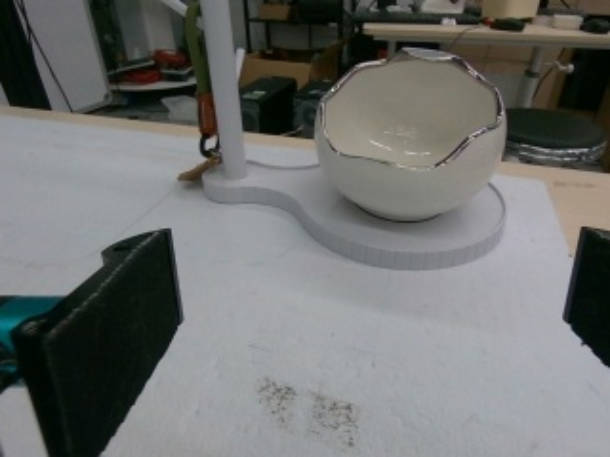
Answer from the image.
depth reading for the point at 517,33: 1.287 m
3D dist the white eggshell-shaped bowl located at 410,134 to the point at 477,94: 0.057 m
proximity winner the point at 378,138 vs the point at 336,54: the point at 378,138
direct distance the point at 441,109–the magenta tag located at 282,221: magenta tag not found
